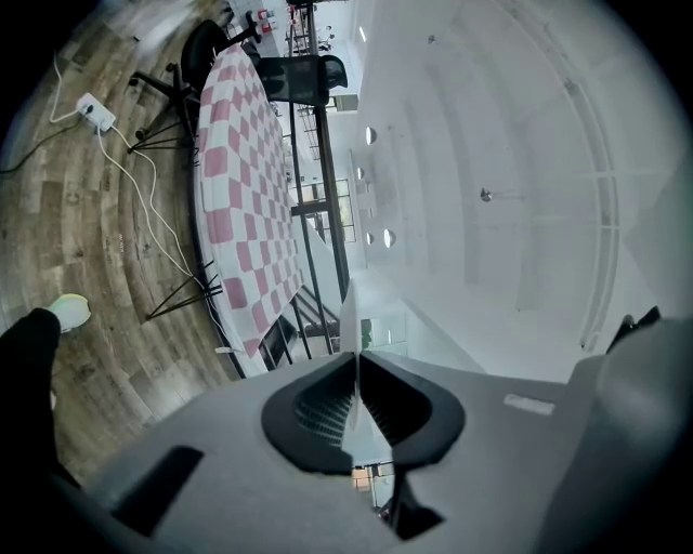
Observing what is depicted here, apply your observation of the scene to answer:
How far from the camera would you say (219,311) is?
3.564 ft

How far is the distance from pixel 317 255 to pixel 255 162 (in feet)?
7.530

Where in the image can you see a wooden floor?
[76, 216]

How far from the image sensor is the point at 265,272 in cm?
57.3

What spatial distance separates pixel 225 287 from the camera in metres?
0.396

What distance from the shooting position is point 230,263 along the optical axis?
0.395 metres

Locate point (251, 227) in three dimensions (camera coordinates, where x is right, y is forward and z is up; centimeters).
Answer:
(-33.3, 50.1, 16.6)

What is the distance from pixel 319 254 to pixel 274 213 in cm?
212.7

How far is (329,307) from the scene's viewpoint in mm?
3042

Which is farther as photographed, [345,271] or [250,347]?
[345,271]

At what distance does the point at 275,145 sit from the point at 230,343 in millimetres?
1502

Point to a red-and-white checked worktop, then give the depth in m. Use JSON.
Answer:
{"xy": [244, 184], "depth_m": 0.457}

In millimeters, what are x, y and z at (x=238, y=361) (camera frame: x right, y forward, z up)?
(-965, 1179, -751)

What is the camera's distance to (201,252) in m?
0.968

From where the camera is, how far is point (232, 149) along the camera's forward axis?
37.2 centimetres

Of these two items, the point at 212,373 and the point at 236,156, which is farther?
the point at 212,373

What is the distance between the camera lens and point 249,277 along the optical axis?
461mm

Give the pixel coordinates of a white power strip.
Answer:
[90, 106]

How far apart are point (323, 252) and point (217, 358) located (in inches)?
87.26

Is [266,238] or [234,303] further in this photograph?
[266,238]

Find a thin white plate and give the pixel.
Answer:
(349, 320)
